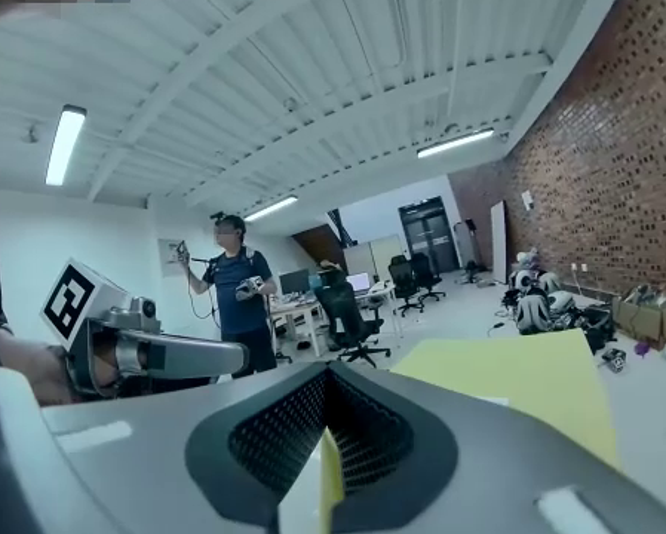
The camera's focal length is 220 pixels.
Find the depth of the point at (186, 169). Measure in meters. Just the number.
2.66
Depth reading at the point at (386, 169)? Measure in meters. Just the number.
4.06
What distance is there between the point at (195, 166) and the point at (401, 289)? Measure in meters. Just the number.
4.10
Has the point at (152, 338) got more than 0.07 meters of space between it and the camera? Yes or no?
Yes.
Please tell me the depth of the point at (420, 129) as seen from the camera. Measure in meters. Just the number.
3.01
